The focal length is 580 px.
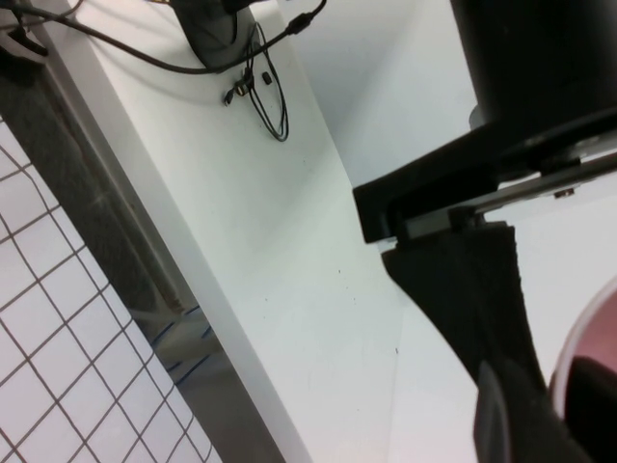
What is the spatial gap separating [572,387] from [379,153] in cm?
103.0

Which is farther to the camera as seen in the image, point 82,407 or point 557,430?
point 82,407

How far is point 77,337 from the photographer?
42.7 centimetres

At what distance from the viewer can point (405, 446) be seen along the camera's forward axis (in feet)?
2.70

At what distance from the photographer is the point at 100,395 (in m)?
0.43

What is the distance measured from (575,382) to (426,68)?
982 mm

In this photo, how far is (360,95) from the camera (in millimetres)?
1070

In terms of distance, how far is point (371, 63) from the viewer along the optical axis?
103.5 centimetres

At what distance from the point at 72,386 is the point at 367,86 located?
2.632ft

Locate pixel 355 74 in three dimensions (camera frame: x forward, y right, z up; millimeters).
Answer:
(1055, 99, 295)

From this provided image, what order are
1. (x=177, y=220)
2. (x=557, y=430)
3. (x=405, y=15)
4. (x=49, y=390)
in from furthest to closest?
(x=405, y=15) > (x=177, y=220) > (x=49, y=390) > (x=557, y=430)

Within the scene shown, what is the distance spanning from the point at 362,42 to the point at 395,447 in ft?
2.19

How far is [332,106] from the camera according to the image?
1.09 meters

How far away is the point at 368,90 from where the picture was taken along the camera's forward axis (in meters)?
1.06

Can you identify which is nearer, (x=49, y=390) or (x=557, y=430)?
(x=557, y=430)

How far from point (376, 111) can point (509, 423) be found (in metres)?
1.02

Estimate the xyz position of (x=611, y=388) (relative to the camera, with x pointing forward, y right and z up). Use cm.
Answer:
(9.8, 5.2, -2.5)

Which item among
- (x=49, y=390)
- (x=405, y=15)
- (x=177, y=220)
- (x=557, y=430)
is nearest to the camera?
(x=557, y=430)

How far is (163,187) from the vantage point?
1.768 feet

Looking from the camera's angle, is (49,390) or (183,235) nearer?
(49,390)

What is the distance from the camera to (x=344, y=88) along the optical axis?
1.07m

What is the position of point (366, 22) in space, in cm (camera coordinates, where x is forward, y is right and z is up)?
(100.6, 11.4, 37.0)
